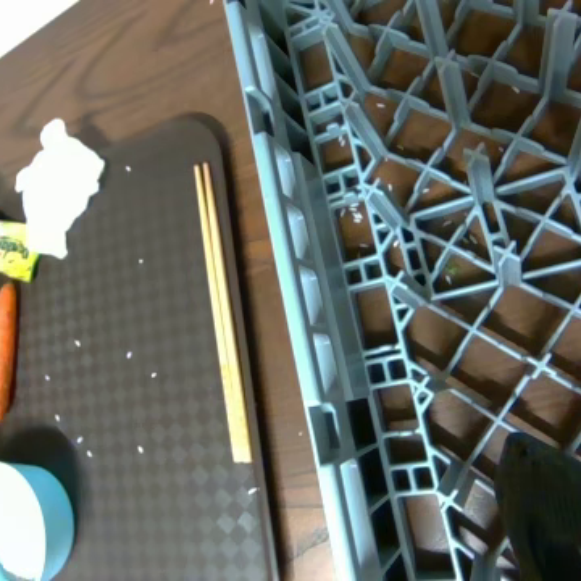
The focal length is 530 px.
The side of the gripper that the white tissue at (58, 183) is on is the left.
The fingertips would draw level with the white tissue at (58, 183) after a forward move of forty-one centimetres.
